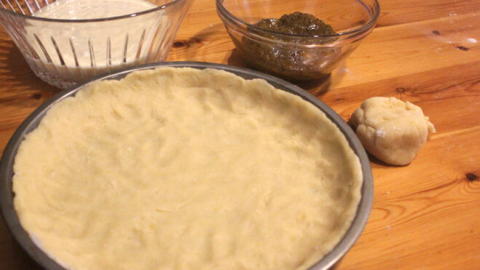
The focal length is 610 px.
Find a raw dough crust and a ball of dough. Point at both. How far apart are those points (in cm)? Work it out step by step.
Raw dough crust: at (187, 183), depth: about 49.3 cm
Ball of dough: at (391, 128), depth: about 51.7 cm
Difference across the image: about 17.7 cm
Depth difference = 51.7 - 49.3 = 2.4 cm
Straight-line distance = sqrt(difference across the image^2 + depth difference^2) = sqrt(17.7^2 + 2.4^2) = 17.9 cm
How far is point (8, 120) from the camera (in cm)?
56.7
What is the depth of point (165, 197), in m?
0.481
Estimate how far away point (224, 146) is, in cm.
52.6
